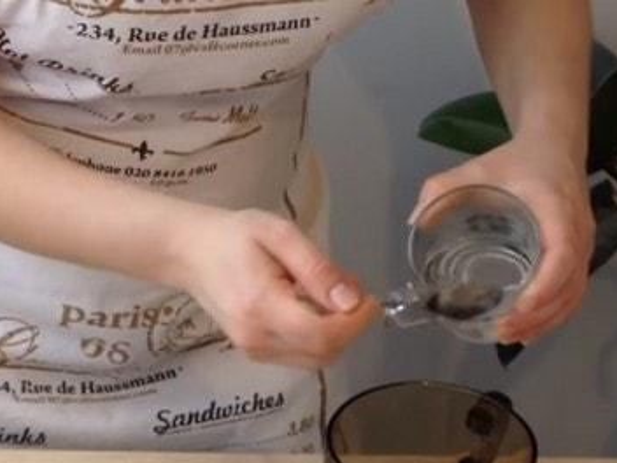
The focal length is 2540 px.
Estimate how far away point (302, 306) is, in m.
1.369
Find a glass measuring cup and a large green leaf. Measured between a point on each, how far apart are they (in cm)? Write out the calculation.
Glass measuring cup: pixel (467, 262), depth: about 146.9 cm
Large green leaf: pixel (495, 128), depth: about 195.2 cm
Gap across the image: about 14.3 cm
Depth gap = 195.2 - 146.9 = 48.3 cm
Total distance = sqrt(gap across the image^2 + depth gap^2) = sqrt(14.3^2 + 48.3^2) = 50.4 cm
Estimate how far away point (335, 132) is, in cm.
208.6
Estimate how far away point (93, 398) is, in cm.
170.7
